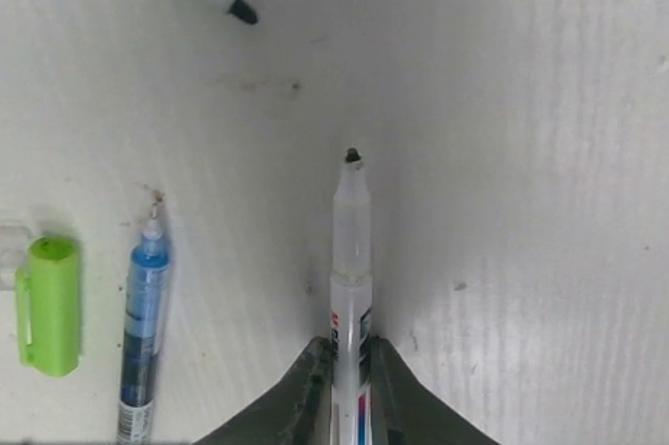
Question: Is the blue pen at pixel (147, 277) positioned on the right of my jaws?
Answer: no

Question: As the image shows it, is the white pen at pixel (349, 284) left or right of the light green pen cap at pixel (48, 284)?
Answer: right

